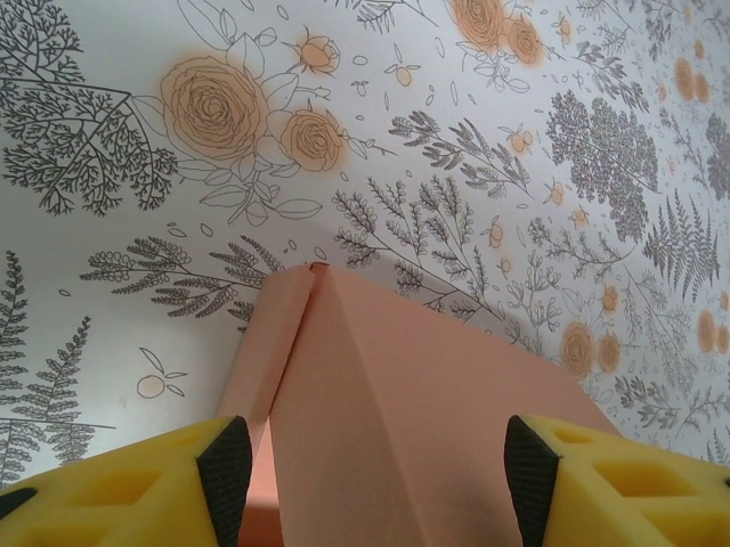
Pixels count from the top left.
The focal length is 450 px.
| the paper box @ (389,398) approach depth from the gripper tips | 1.2cm. |
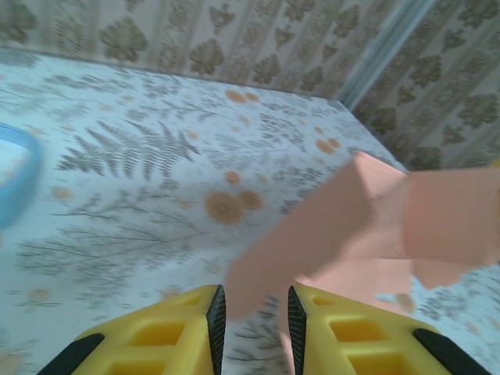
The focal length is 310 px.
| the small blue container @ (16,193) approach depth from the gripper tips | 11.6cm. |
